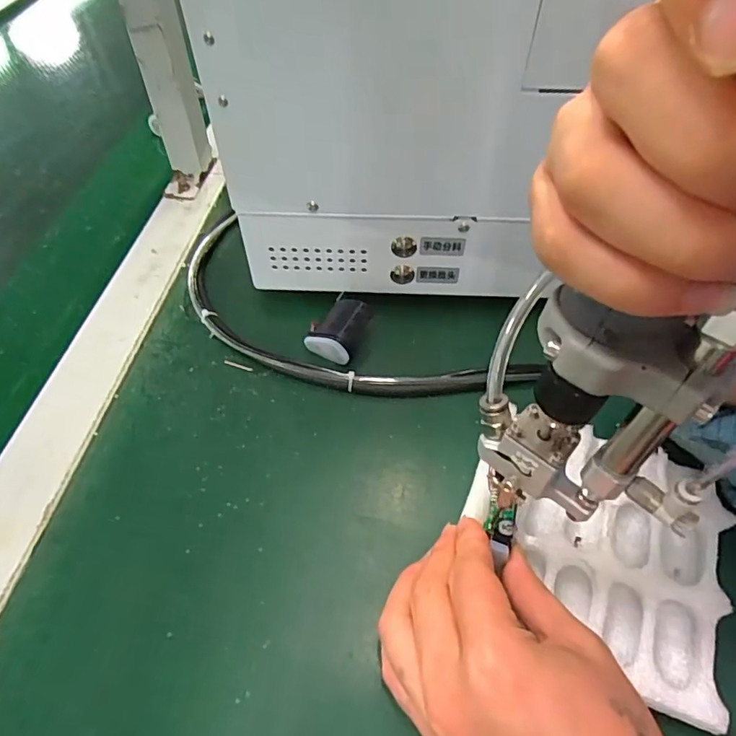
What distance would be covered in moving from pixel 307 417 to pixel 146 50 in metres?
0.334

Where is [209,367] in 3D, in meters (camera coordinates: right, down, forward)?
(-0.112, 0.000, 0.367)

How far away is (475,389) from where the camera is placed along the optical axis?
0.348m

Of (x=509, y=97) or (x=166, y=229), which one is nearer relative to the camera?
(x=509, y=97)

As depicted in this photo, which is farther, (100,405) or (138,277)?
(138,277)

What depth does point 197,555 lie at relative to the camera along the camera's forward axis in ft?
0.933

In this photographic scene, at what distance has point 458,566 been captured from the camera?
0.748ft

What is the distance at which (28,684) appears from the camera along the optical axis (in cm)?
24.5

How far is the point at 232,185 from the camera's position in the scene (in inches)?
12.69

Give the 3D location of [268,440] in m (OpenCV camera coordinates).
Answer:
(-0.063, 0.046, 0.330)

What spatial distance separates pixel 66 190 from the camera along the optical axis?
0.524 meters

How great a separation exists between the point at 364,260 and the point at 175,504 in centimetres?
20.2

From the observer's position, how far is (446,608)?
217mm

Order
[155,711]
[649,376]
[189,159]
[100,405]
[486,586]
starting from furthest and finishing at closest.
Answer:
[189,159]
[100,405]
[155,711]
[486,586]
[649,376]

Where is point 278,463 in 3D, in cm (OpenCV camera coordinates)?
(-5.5, 5.9, 32.0)

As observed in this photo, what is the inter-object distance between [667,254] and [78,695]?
0.298 metres

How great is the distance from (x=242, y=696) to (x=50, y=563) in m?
0.128

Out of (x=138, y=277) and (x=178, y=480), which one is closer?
(x=178, y=480)

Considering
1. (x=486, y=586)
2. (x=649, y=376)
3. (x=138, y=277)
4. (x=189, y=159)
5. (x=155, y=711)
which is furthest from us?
(x=189, y=159)

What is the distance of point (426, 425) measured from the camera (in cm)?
33.8

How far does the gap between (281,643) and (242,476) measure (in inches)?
3.80

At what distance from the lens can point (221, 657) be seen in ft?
0.834

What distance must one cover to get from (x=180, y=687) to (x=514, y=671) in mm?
162
